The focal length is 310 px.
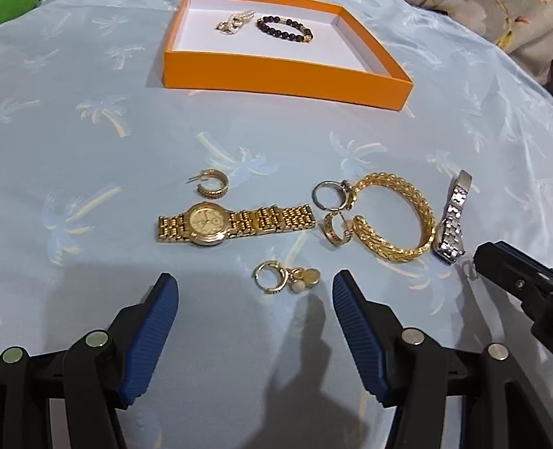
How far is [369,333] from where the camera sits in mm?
85

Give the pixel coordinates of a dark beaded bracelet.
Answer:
(284, 28)

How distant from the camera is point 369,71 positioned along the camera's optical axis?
0.289m

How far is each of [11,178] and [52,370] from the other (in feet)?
0.442

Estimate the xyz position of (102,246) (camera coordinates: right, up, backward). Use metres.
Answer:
(-0.080, -0.012, -0.128)

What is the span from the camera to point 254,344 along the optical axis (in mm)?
120

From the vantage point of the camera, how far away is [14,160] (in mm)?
139

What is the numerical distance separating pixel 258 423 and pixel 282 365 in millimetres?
26

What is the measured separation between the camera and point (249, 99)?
216mm

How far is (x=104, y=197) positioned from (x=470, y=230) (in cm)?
22.9

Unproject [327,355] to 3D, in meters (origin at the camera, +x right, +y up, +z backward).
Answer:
(0.022, -0.056, -0.123)

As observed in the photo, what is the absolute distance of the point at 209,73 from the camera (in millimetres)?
202

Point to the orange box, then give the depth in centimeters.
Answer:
(288, 78), 21.6 centimeters

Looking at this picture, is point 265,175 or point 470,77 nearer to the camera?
point 265,175

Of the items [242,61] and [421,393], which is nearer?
[421,393]

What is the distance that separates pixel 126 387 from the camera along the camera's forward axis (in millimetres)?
63

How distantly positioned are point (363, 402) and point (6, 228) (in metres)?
0.190

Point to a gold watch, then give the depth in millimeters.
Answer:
(207, 224), 142 millimeters

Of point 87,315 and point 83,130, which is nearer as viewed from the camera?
point 87,315

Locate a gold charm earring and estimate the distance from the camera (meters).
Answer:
(294, 279), 0.139 meters

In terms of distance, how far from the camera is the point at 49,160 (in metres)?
0.146

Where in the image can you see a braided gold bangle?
(395, 220)

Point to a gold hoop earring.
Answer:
[209, 183]
